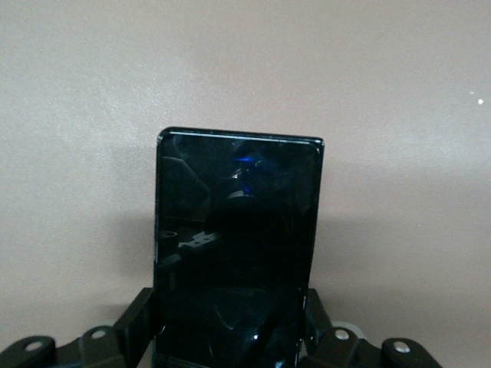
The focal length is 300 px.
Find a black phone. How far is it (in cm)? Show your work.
Location: (238, 197)
Opposite edges: (155, 247), (311, 254)
Apparent span = sqrt((311 - 155)**2 + (254 - 247)**2) = 156 px
Physical span ~ 7.0 cm
Distance = focal length * physical span / apparent span = 300 * 7.0 / 156 = 13.5 cm
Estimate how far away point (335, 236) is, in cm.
17.6
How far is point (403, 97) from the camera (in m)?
0.181
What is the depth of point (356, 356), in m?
0.100
